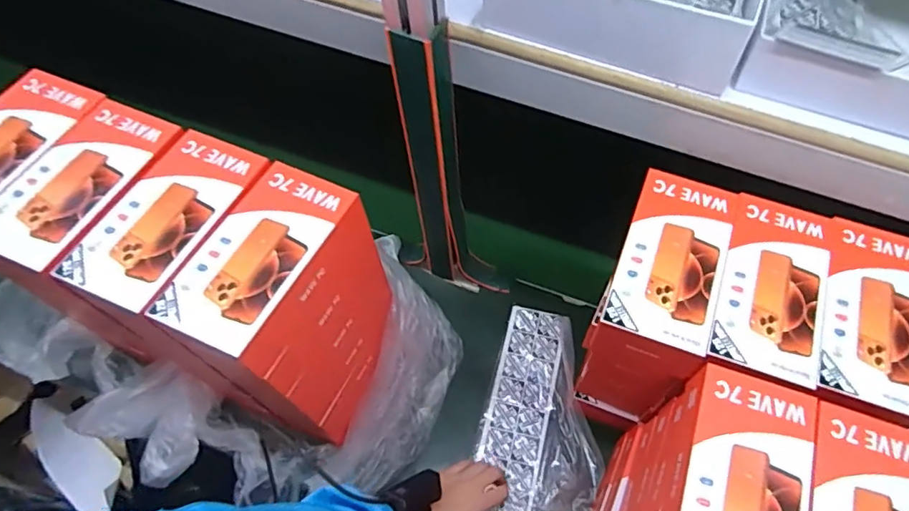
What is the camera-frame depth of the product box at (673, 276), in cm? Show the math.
Edge pixels: (701, 183), (650, 341)
Real span across the view ≈ 15.6 cm
Span in pixels = √((701 − 650)² + (341 − 183)²) = 166 px
Focal length ≈ 530 px
Depth = focal length × real span ÷ span in pixels = 530 × 15.6 ÷ 166 = 49.8 cm
